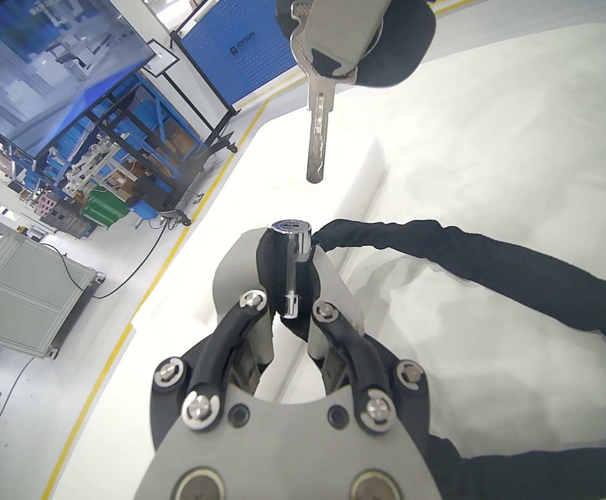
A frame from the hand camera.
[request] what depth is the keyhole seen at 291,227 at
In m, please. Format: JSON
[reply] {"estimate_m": 0.111}
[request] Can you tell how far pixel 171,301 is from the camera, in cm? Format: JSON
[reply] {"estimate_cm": 27.2}
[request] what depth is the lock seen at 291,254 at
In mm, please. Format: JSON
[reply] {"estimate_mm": 109}
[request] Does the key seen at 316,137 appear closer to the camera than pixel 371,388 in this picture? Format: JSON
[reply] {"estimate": false}
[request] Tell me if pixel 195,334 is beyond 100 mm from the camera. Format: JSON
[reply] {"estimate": true}
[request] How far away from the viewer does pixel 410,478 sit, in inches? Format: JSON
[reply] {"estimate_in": 1.9}
